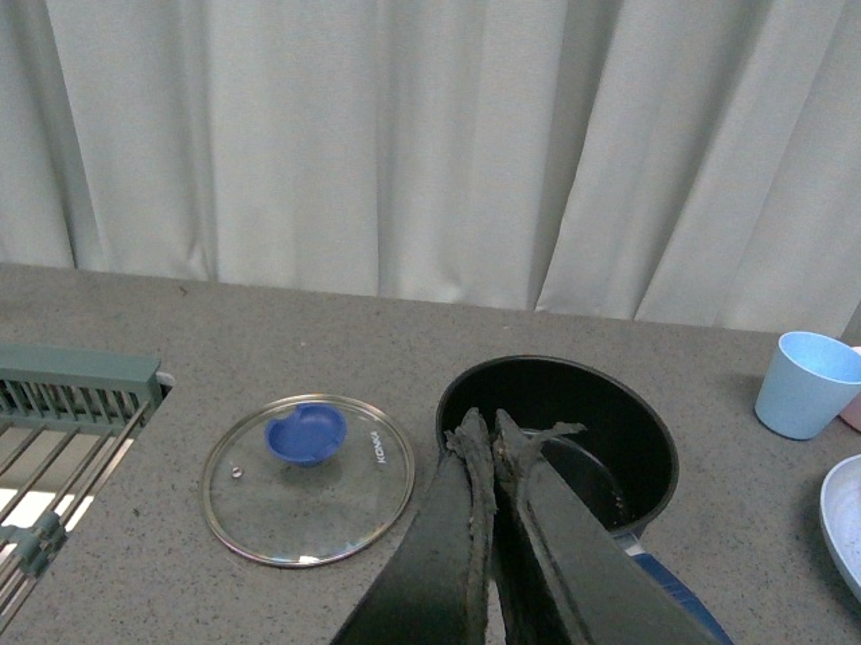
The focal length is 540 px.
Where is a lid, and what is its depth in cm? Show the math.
Pixel: (307, 476)
Edges: (200, 496), (413, 465)
Size in pixels = sqrt((413 - 200)**2 + (496 - 465)**2) = 215 px
Physical size ~ 17.0 cm
Depth = focal length * physical size / size in pixels = 540 * 17.0 / 215 = 42.7 cm
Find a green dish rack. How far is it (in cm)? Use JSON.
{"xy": [61, 445], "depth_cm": 53.0}
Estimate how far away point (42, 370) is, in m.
0.535
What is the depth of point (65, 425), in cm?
56.6
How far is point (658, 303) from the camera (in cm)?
67.0
